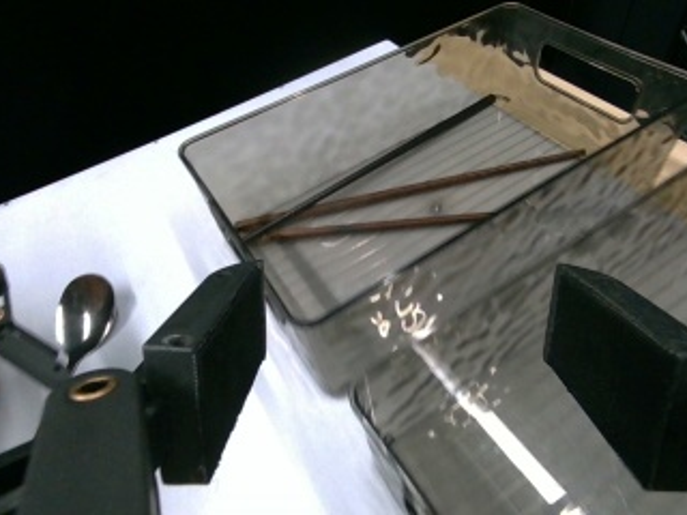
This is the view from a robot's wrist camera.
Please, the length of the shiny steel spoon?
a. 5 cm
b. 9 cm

a

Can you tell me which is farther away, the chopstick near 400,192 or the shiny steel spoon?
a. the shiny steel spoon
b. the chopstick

b

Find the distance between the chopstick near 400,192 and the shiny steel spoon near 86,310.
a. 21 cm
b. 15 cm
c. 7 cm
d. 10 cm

a

